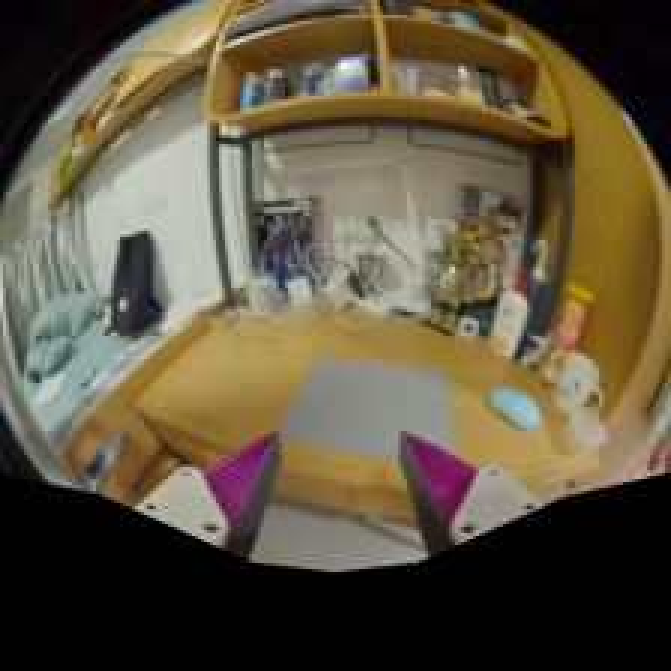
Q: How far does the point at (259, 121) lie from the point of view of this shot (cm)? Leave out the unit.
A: 45.2
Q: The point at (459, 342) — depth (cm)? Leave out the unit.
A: 56.0
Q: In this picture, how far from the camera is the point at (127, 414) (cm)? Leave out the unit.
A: 40.0
